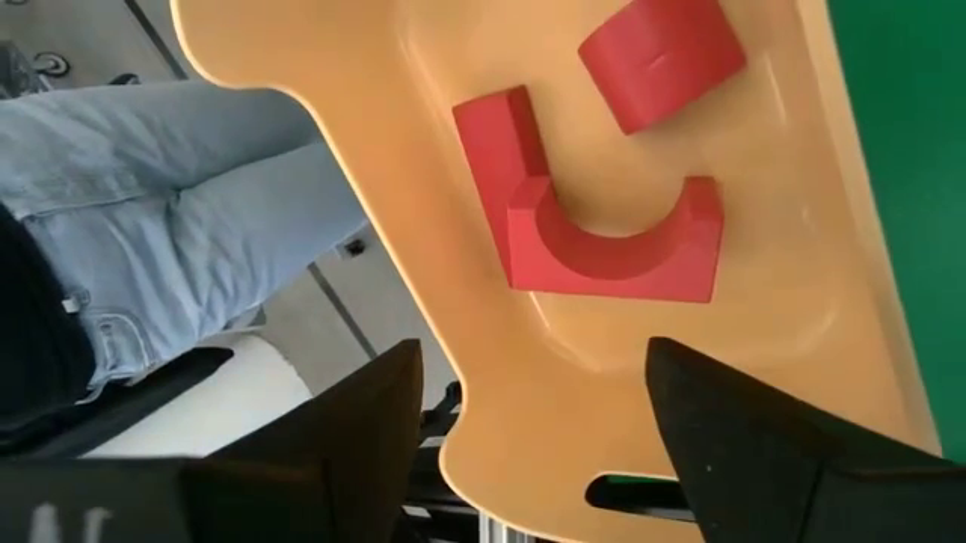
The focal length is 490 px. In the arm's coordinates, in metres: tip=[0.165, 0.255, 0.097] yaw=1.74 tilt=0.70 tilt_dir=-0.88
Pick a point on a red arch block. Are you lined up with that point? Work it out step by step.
Red arch block: pixel (616, 278)
Where the gripper would land if lowered straight down: (674, 192)
Error right in the picture ≈ -0.004 m
Error up in the picture ≈ -0.020 m
Picture right, in the arm's axes = (cos(yaw), sin(yaw)) = (cos(1.74), sin(1.74)) = (-0.168, 0.986)
Picture up, in the arm's axes = (-sin(yaw), cos(yaw)) = (-0.986, -0.168)
Move = error right · picture right + error up · picture up = -0.004 · (-0.168, 0.986) + (-0.020) · (-0.986, -0.168) = (0.020, -0.001) m
Goal = tip + move = (0.165, 0.255) + (0.020, -0.001) = (0.185, 0.254) m
Length of the move = √(0.020² + (-0.001)²) = 0.02002 m
Lined up (within 0.02 m)? 0.02002 ≥ 0.02, so no
